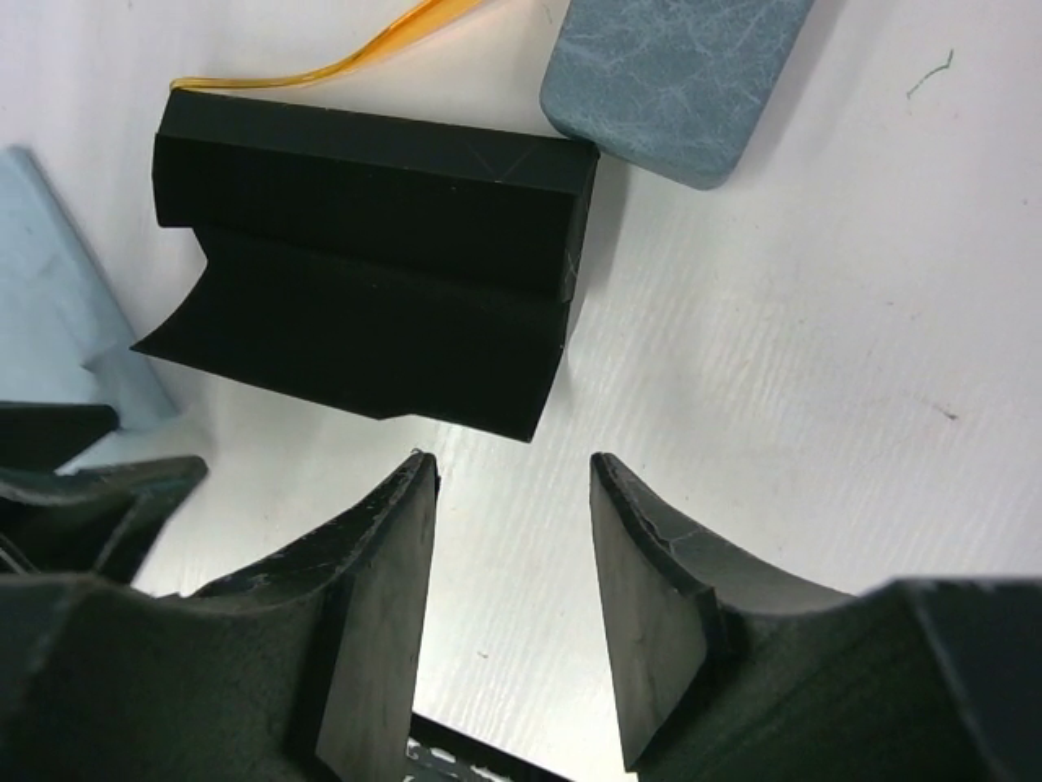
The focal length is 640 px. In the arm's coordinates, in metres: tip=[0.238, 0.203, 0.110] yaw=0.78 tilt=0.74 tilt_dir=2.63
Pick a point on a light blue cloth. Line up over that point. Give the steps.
Light blue cloth: pixel (67, 334)
Spot straight below the gripper: (577, 390)
Error right in the image ≈ -0.243 m
Error up in the image ≈ 0.015 m
Image right, in the arm's axes = (cos(yaw), sin(yaw)) = (cos(0.78), sin(0.78)) = (0.711, 0.703)
Image up, in the arm's axes = (-sin(yaw), cos(yaw)) = (-0.703, 0.711)
Move = error right × image right + error up × image up = -0.243 × (0.711, 0.703) + 0.015 × (-0.703, 0.711) = (-0.183, -0.160) m
New position = tip + move = (0.238, 0.203) + (-0.183, -0.160) = (0.055, 0.043) m
Distance to move = √((-0.183)² + (-0.160)²) = 0.243 m
Lined up before the move (within 0.02 m)? 0.243 ≥ 0.02, so no
